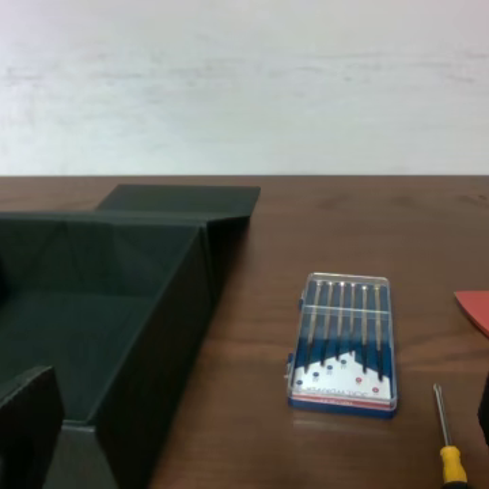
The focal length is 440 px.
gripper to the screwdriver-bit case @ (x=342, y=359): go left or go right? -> right
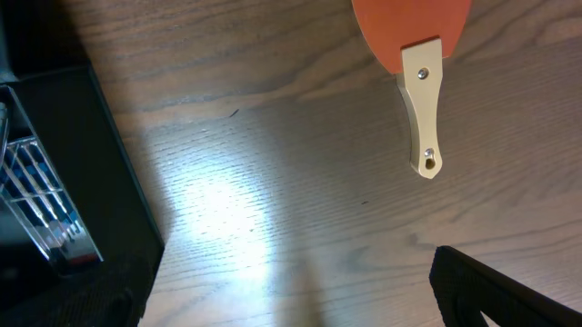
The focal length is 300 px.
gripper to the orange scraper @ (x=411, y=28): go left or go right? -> right
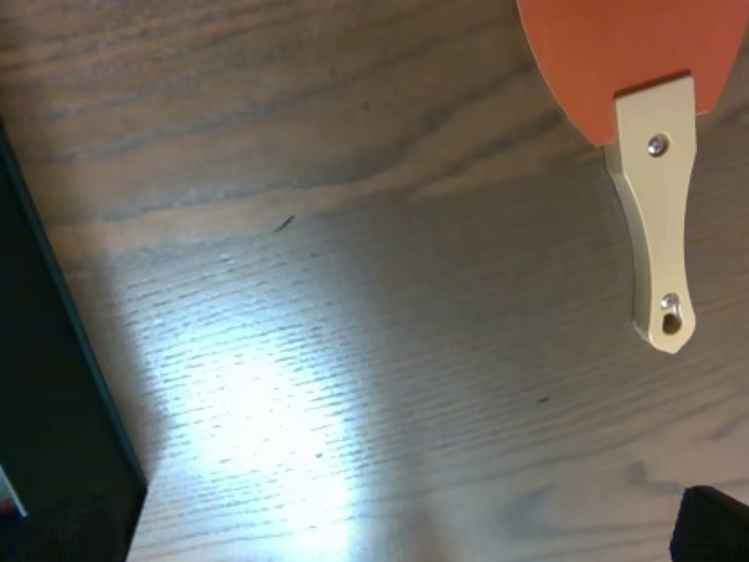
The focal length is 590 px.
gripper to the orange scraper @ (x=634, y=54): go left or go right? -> right
